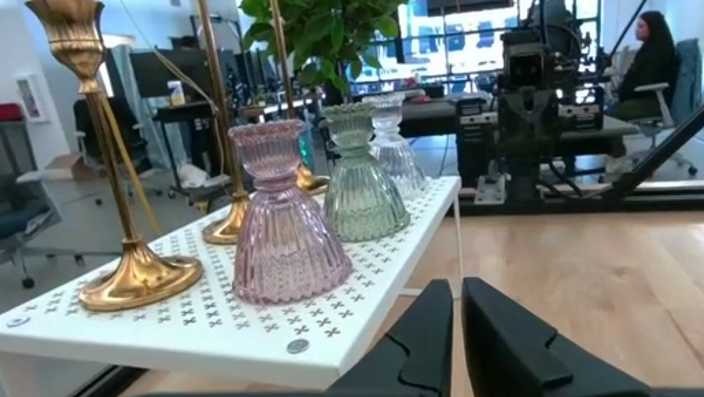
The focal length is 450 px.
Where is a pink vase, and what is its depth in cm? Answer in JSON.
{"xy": [291, 260], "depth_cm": 23.4}
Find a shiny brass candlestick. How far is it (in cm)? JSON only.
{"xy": [148, 278], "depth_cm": 25.3}
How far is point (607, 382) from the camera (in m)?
0.057
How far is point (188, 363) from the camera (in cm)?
19.8
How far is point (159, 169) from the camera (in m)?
5.242
